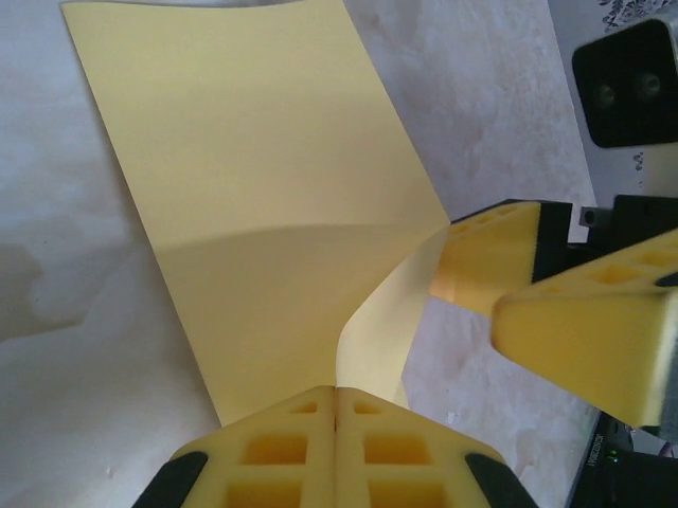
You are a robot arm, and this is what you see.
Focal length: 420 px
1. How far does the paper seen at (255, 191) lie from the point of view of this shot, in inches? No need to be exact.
The paper seen at (255, 191) is at a depth of 6 inches.
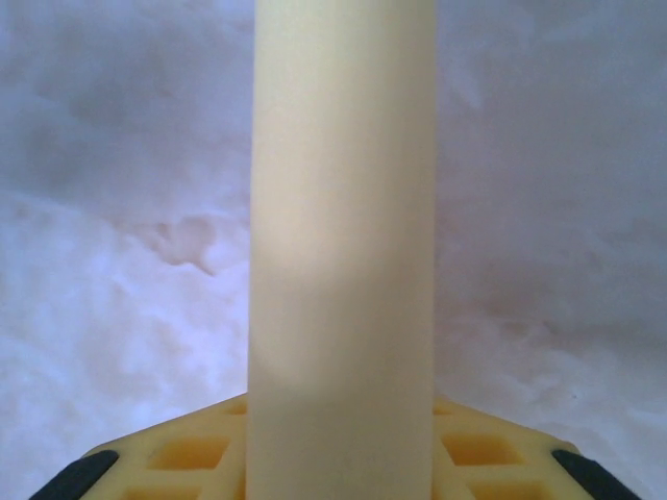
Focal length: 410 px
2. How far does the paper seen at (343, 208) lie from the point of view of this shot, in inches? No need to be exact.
The paper seen at (343, 208) is at a depth of 2 inches.
